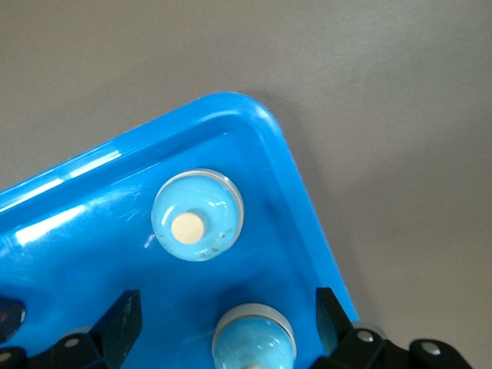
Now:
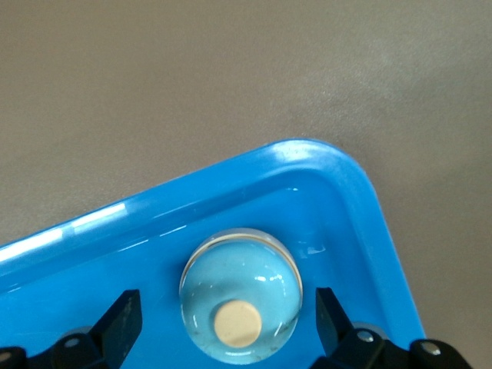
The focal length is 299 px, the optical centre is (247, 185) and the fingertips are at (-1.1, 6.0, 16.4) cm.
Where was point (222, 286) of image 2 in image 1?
[178, 203]
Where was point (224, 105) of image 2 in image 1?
[175, 69]
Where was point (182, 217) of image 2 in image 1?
[150, 157]
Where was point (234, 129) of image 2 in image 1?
[180, 87]
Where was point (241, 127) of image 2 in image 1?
[184, 85]
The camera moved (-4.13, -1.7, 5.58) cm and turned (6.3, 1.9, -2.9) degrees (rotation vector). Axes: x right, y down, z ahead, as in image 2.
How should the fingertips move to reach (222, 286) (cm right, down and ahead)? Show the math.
Match in image 1: (178, 203)
Lens distortion: small
Without the rotation = (178, 203) rotated by (-6.3, -1.9, 2.9) degrees = (165, 233)
Shift in x = 165 - 222 = -57 px
Pixels from centre = 165 - 247 = -82 px
Depth = (focal length * move right - pixels from centre * move ahead) / shift = (299 * (-4.13) - (-82) * 5.58) / (-57) = (-1234.87 - (-457.56)) / (-57) = -777.31 / (-57) = 13.6 cm
Right of the camera = (x - centre x) * depth / focal length = (222 - 247) * 13.6 / 299 = -1.1 cm
Down from the camera = (y - centre y) * depth / focal length = (286 - 185) * 13.6 / 299 = 4.6 cm
From the fingertips = (right, down, depth) - fingertips = (-1.1, 4.6, 13.6) - (-1.1, 6.0, 16.4) = (0.0, -1.4, -2.8) cm
Between the fingers? maybe
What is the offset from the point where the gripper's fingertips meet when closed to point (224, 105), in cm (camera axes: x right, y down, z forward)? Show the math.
Match in image 1: (175, 69)
Lens distortion: small
Without the rotation = (175, 69) rotated by (-6.3, -1.9, 2.9) degrees = (172, 101)
Shift in x = 172 - 224 = -52 px
Pixels from centre = 172 - 247 = -75 px
Depth = (focal length * move right - pixels from centre * move ahead) / shift = (299 * (-4.13) - (-75) * 5.58) / (-52) = (-1234.87 - (-418.5)) / (-52) = -816.37 / (-52) = 15.7 cm
Right of the camera = (x - centre x) * depth / focal length = (224 - 247) * 15.7 / 299 = -1.2 cm
Down from the camera = (y - centre y) * depth / focal length = (105 - 185) * 15.7 / 299 = -4.2 cm
From the fingertips = (right, down, depth) - fingertips = (-1.2, -4.2, 15.7) - (-1.1, 6.0, 16.4) = (-0.1, -10.2, -0.7) cm
Between the fingers? no
